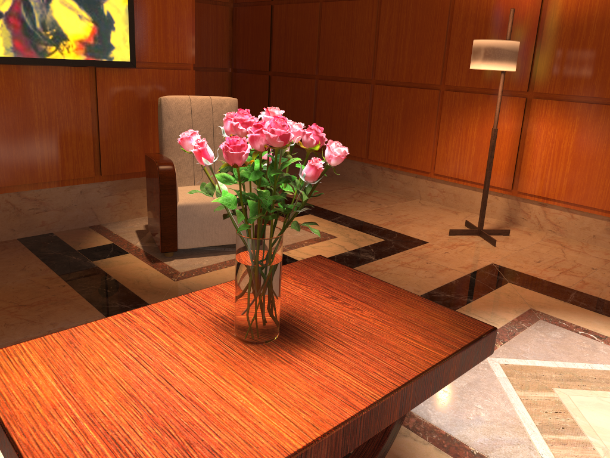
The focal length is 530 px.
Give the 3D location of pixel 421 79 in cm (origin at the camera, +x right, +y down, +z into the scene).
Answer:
(107, -119, 486)

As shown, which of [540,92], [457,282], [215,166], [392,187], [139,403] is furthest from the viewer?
[392,187]

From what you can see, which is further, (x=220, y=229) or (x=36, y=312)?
(x=220, y=229)

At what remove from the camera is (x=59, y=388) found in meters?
1.13

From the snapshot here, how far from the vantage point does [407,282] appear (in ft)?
10.3

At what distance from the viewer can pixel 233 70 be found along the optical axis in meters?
6.93

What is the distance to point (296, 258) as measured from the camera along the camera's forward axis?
3.43 m

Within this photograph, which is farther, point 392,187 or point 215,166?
point 392,187

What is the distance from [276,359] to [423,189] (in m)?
4.02

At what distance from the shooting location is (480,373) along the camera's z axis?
225 cm

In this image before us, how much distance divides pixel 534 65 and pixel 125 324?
3.82 m

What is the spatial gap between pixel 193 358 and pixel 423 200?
4101 mm

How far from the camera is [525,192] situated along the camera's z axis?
4.31 m

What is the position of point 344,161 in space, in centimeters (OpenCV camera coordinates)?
(43, -50, 579)

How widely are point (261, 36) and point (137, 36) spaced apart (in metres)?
2.88

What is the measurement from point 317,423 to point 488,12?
13.4ft

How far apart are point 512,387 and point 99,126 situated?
304 centimetres

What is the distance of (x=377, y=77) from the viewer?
17.1ft

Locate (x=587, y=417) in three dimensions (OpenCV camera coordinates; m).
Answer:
(1.06, 0.79, 1.99)

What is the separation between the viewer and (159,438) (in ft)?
3.29

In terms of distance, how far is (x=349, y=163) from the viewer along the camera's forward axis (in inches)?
225

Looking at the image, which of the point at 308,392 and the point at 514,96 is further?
the point at 514,96

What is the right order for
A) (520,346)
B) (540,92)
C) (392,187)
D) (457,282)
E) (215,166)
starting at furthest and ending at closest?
(392,187), (540,92), (215,166), (457,282), (520,346)
